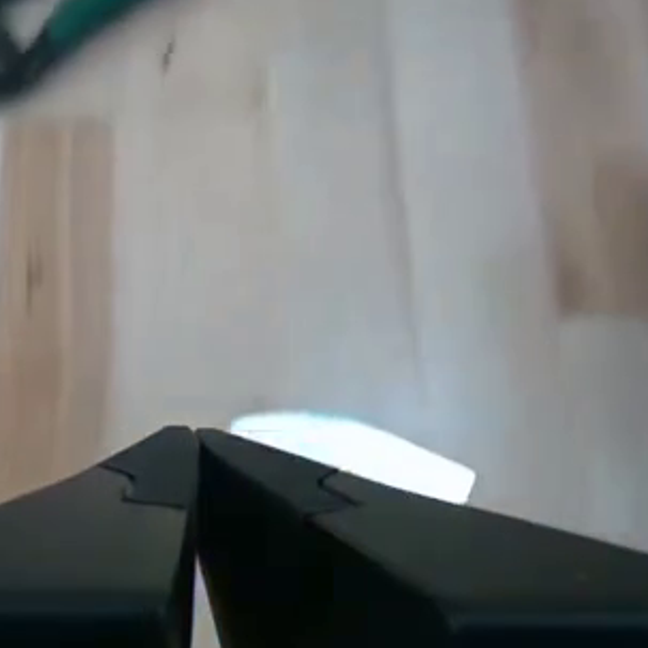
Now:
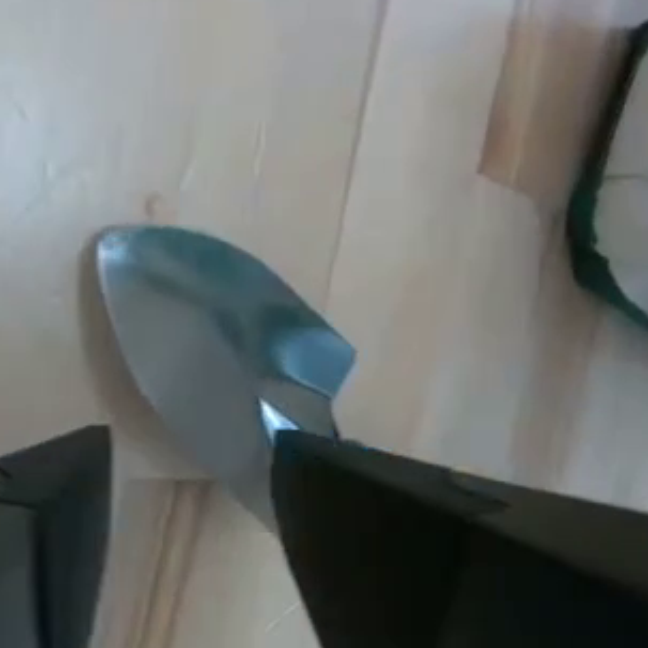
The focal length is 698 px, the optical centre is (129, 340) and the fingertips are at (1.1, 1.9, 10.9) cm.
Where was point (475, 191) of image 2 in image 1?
[565, 332]
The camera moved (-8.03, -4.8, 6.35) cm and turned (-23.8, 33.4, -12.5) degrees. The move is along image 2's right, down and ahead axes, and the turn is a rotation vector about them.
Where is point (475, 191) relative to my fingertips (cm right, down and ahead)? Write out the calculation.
Match in image 1: (565, 332)
Lens distortion: small
Without the rotation = (565, 332) rotated by (23.8, -33.4, 12.5) degrees = (145, 90)
Disparity in x = 145 - 475 = -330 px
Pixels from centre = 145 - 129 = 16 px
Depth = (focal length * move right - pixels from centre * move ahead) / disparity = (698 * (-8.03) - 16 * 6.35) / (-330) = (-5604.94 - 101.6) / (-330) = -5706.54 / (-330) = 17.3 cm
Right of the camera = (x - centre x) * depth / focal length = (475 - 129) * 17.3 / 698 = 8.6 cm
Down from the camera = (y - centre y) * depth / focal length = (191 - 340) * 17.3 / 698 = -3.7 cm
From the fingertips = (right, down, depth) - fingertips = (8.6, -3.7, 17.3) - (1.1, 1.9, 10.9) = (7.5, -5.6, 6.4) cm
If I closed now, would that point be between the fingertips? no
